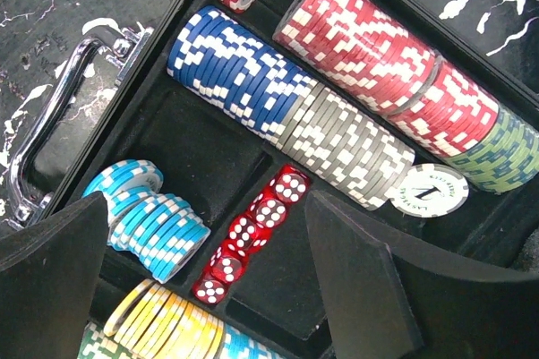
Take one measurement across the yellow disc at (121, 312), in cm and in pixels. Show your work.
Physical size ≈ 3.6 cm
Endpoints: (105, 334), (146, 279)
Size in pixels = sqrt((146 - 105)^2 + (334 - 279)^2) = 69 px
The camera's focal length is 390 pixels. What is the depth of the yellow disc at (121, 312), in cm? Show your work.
Depth = focal length * physical size / size in pixels = 390 * 3.6 / 69 = 20.3 cm
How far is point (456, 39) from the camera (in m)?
0.187
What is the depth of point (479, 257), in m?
0.207
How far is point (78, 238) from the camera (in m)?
0.115
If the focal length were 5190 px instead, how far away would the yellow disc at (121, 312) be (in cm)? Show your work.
Depth = focal length * physical size / size in pixels = 5190 * 3.6 / 69 = 270.8 cm
